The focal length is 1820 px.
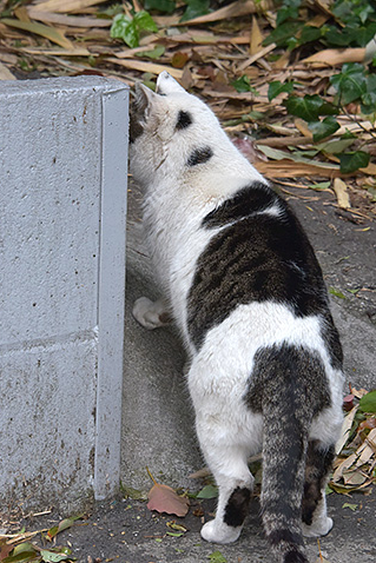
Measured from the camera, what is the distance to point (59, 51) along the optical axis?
1219cm

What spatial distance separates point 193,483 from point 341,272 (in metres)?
2.46

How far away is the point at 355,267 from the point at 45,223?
147 inches

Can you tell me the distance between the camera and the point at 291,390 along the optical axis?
6114 millimetres

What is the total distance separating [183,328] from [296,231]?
601mm

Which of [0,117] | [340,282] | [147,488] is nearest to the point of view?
[0,117]

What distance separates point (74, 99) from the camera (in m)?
6.01

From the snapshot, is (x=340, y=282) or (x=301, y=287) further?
(x=340, y=282)

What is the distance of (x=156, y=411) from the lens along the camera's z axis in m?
7.53

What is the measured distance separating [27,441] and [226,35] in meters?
7.25

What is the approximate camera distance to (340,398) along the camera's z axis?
6.48m

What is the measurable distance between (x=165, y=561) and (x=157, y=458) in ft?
3.49

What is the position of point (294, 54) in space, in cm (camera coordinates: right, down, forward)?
(76, -162, 1292)

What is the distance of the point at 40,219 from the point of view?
611 cm

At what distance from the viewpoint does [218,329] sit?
257 inches

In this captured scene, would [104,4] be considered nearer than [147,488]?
No

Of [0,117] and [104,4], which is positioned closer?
[0,117]

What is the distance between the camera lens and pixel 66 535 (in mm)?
6524

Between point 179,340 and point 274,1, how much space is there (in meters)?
5.86

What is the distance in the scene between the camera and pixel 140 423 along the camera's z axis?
24.3 ft

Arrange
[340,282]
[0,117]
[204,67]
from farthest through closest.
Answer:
[204,67]
[340,282]
[0,117]

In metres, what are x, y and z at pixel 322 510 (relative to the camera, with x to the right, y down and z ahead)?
(0.48, 0.82, 6.54)

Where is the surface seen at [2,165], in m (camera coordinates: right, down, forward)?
(-0.60, -0.37, 5.86)
